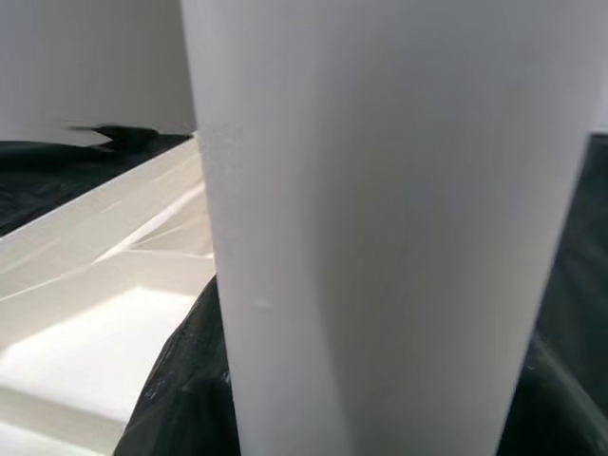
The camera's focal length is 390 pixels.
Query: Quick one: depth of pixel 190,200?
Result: 349 mm
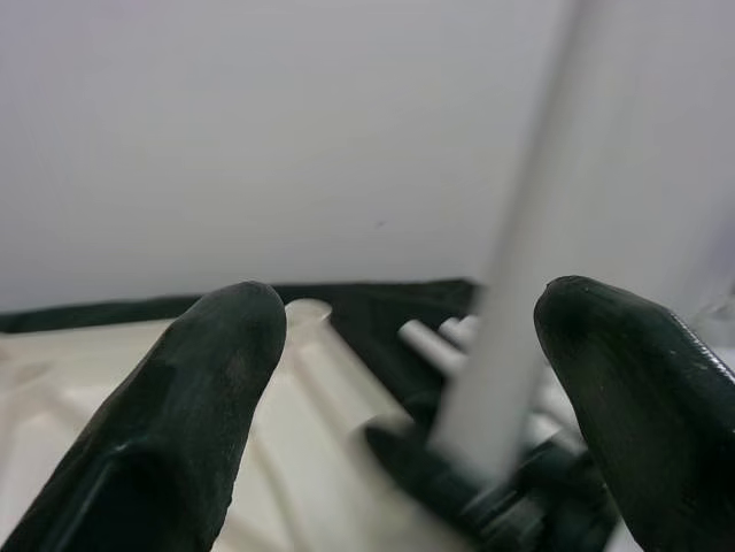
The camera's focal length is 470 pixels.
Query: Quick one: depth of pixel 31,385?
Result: 399 mm
